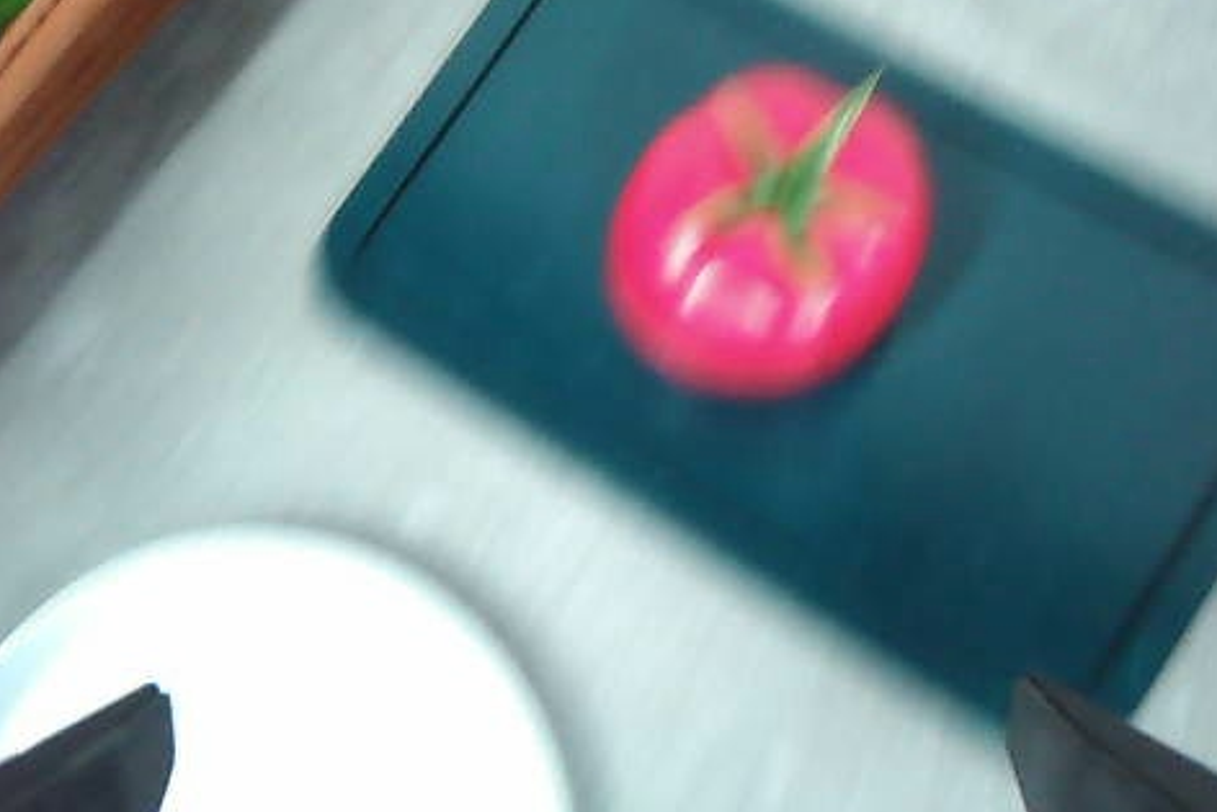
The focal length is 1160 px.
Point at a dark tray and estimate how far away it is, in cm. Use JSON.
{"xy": [1022, 493], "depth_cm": 32.0}
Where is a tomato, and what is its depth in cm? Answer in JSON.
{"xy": [774, 210], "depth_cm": 27.9}
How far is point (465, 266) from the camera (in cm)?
35.1
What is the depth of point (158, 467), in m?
0.354
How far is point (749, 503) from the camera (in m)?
0.327
